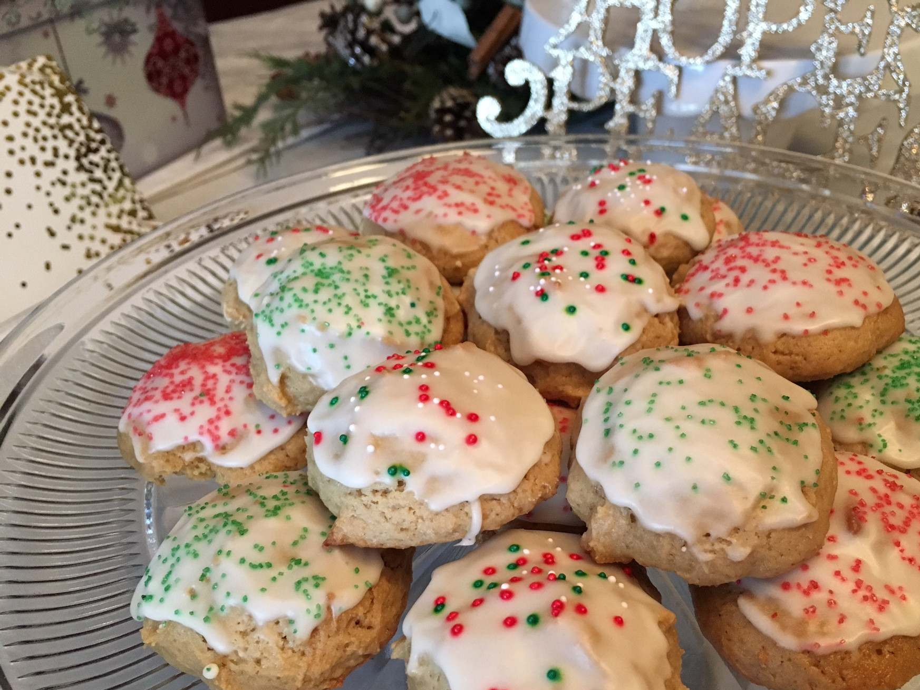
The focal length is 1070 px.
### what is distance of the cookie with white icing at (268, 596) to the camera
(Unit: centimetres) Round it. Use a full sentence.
The cookie with white icing at (268, 596) appears at a camera distance of 23 centimetres.

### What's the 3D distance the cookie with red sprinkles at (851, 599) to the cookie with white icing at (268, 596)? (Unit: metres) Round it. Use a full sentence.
Measured point to point, the cookie with red sprinkles at (851, 599) and the cookie with white icing at (268, 596) are 0.13 metres apart.

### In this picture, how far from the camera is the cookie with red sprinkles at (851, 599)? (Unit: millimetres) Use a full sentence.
The distance between the lens and the cookie with red sprinkles at (851, 599) is 235 millimetres.

